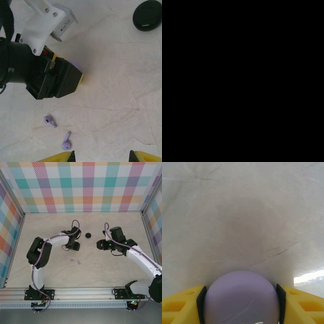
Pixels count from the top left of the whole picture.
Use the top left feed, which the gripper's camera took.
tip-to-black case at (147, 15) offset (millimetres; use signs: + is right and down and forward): 74, -77, 219
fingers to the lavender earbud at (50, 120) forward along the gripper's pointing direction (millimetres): 204
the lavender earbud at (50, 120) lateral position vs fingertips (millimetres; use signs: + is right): -100
